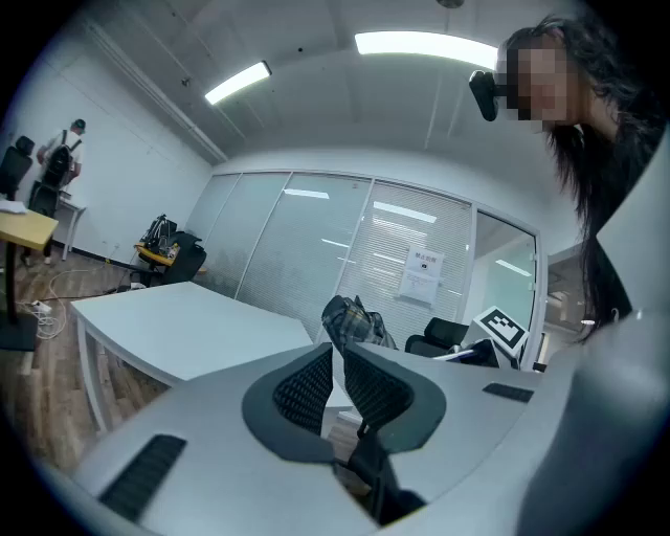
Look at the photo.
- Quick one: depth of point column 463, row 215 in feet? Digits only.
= 4
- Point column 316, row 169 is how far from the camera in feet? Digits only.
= 6
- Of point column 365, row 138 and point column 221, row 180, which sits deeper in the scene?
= point column 221, row 180
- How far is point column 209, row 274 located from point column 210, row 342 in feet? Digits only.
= 6
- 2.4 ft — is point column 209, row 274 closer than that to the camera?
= nope
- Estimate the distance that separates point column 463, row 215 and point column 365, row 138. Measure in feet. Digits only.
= 5
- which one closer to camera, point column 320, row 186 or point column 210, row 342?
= point column 210, row 342
